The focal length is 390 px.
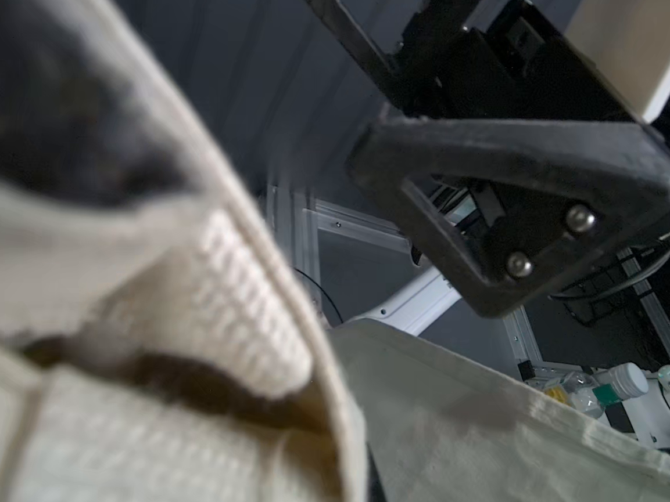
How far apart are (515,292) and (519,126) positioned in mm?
51

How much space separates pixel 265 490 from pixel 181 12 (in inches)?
18.56

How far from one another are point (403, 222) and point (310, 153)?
50.7 cm

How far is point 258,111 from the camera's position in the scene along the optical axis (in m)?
0.526

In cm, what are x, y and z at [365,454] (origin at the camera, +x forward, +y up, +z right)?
(6.7, -3.2, 0.5)

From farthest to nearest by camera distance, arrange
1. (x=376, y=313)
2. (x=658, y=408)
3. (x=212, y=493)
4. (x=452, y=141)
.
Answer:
(x=658, y=408) > (x=376, y=313) > (x=452, y=141) > (x=212, y=493)

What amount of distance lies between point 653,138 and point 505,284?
0.056 metres

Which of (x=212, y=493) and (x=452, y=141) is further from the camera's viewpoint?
(x=452, y=141)

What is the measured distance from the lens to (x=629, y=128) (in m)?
0.108

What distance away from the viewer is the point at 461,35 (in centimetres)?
17.7

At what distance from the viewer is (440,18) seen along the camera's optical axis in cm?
16.9

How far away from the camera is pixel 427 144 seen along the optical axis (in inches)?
3.79

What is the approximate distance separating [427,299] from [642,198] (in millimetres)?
323

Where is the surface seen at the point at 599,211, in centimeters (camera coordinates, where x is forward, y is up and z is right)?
(10.5, 1.0, 7.2)

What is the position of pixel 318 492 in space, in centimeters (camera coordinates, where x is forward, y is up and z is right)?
(6.2, -3.5, -0.3)

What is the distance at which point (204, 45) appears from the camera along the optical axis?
44.5cm

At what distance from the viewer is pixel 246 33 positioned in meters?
0.437

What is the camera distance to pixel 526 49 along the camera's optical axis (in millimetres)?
162

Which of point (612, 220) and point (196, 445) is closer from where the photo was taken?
point (196, 445)

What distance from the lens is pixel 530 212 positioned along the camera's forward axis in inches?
4.64

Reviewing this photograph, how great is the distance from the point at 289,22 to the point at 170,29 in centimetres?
13.1

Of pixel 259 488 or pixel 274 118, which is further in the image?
pixel 274 118

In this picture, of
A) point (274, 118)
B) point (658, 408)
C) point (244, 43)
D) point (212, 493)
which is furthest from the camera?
point (658, 408)
